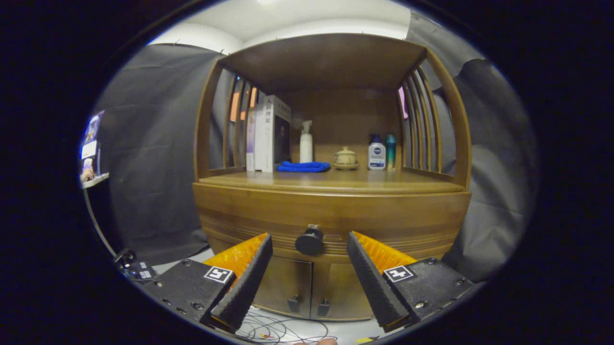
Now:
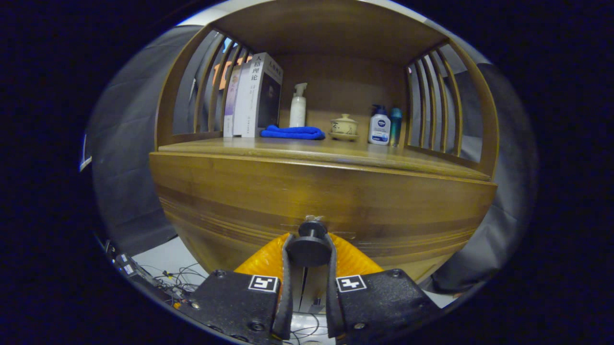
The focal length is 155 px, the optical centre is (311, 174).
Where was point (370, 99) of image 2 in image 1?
[367, 127]
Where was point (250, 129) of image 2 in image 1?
[268, 165]
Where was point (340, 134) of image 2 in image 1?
[342, 165]
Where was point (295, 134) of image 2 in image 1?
[304, 169]
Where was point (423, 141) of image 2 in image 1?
[414, 162]
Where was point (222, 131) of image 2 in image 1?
[245, 166]
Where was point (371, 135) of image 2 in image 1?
[369, 162]
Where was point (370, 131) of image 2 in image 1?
[368, 158]
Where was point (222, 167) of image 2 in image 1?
[256, 198]
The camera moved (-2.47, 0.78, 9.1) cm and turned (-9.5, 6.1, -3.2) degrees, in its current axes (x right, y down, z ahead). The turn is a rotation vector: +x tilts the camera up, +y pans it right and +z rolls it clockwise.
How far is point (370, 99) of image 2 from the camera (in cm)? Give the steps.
Same point in image 1: (367, 127)
Lens distortion: too large to triangulate
Estimated depth ≈ 40.5 cm
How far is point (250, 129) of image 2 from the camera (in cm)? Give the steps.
Same point in image 1: (268, 165)
Lens distortion: too large to triangulate
Estimated depth ≈ 31.9 cm
